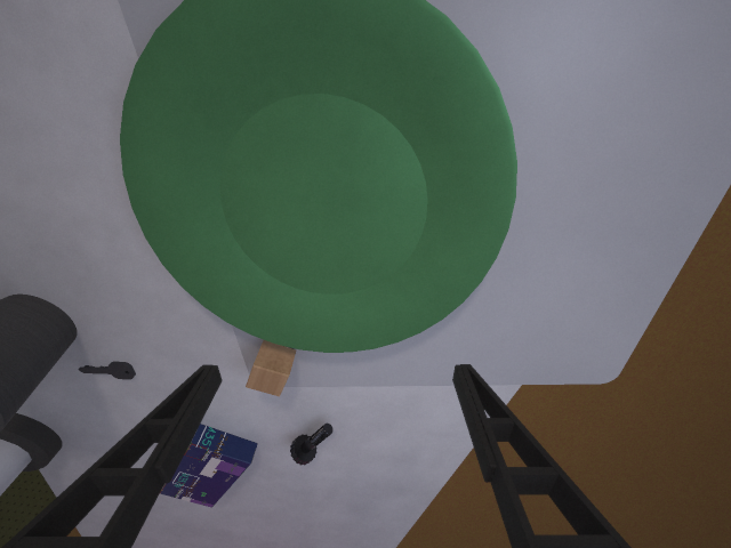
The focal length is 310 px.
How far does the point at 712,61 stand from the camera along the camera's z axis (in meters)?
0.162

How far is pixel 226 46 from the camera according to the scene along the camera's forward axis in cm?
15.2

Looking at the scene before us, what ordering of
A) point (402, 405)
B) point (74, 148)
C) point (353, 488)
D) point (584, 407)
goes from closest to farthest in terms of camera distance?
point (74, 148) → point (402, 405) → point (353, 488) → point (584, 407)

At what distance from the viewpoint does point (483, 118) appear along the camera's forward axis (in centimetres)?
16.4

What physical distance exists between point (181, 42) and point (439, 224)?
166mm

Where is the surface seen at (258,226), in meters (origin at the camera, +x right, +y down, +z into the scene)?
(-0.072, -0.032, 0.212)

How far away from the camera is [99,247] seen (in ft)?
0.748

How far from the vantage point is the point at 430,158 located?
0.184 meters

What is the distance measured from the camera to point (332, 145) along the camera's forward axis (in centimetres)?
18.3

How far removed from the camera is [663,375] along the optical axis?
1.387 metres

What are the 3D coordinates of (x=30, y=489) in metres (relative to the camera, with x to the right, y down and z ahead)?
(-1.743, 1.119, 1.627)

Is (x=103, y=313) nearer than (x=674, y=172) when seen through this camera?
No

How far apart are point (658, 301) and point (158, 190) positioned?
366 millimetres

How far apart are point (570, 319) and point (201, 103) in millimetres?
298

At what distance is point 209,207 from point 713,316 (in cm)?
177.1

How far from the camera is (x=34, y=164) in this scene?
197 millimetres

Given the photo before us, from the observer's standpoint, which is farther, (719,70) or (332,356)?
(332,356)

